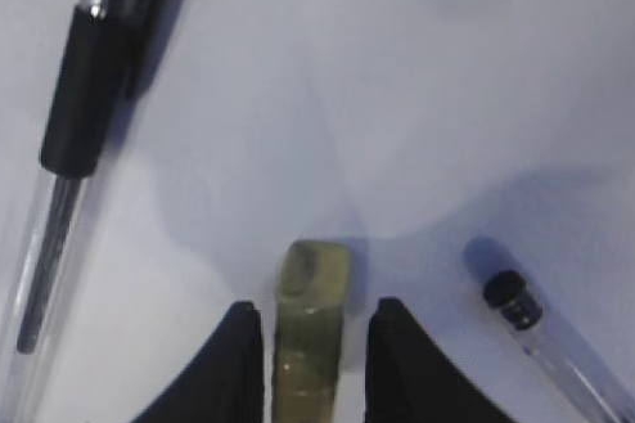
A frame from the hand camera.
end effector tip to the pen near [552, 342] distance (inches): 1.9
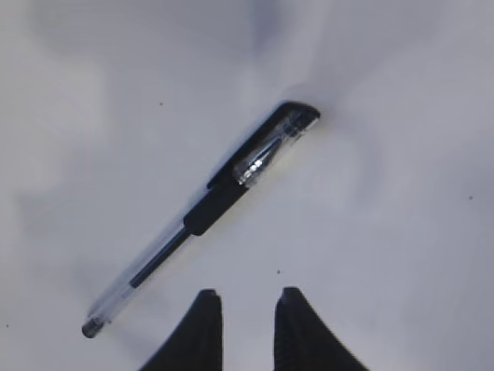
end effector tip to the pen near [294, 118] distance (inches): 2.7
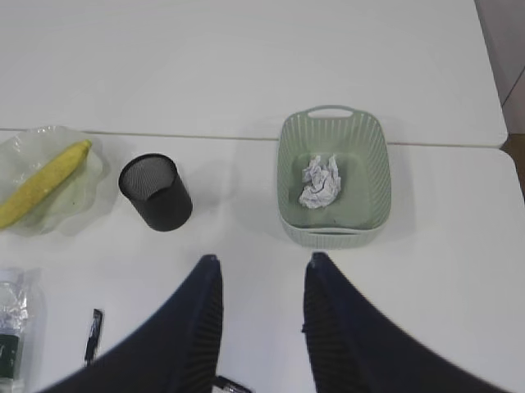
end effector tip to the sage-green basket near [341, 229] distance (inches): 15.7
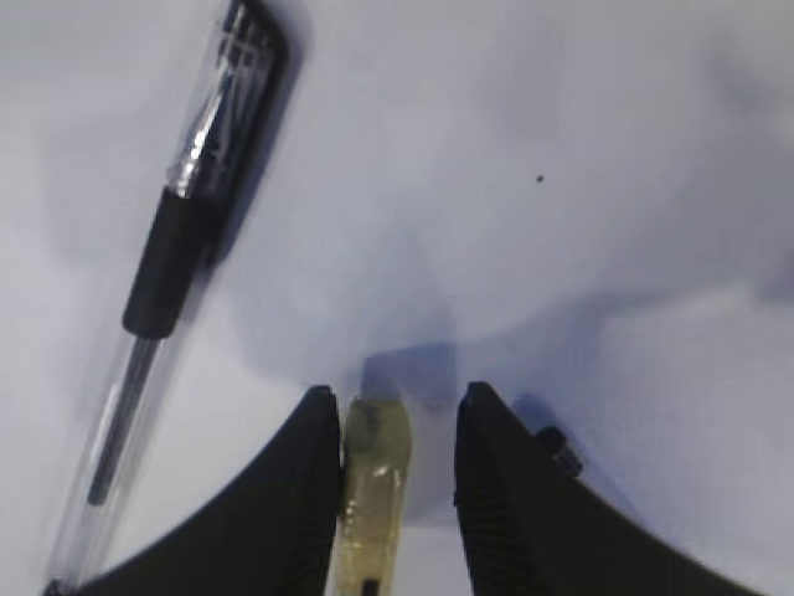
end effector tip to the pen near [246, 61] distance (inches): 2.7
